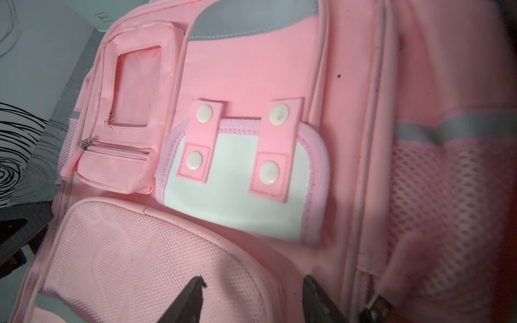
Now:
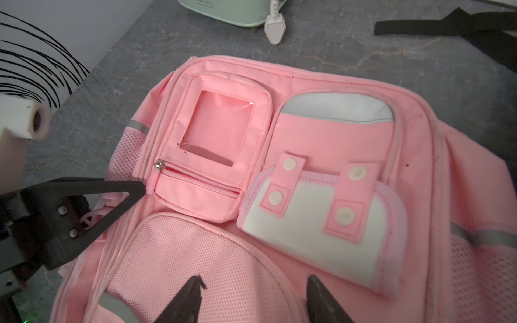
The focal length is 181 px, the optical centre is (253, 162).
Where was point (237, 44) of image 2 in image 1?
hidden
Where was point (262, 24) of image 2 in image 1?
hidden
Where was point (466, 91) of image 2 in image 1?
out of view
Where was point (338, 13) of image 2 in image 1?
out of view
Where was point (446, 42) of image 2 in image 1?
out of view
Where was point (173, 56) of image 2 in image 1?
hidden
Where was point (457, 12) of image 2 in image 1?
out of view
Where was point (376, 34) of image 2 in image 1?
out of view
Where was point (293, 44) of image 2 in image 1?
hidden
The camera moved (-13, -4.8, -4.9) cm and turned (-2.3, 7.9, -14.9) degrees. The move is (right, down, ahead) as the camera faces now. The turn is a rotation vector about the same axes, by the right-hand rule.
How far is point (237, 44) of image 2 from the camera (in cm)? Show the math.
Match in image 1: hidden, so can't triangulate
Estimated depth ≈ 32.6 cm
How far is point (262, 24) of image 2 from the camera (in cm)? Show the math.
Match in image 1: hidden, so can't triangulate
Estimated depth ≈ 31.5 cm
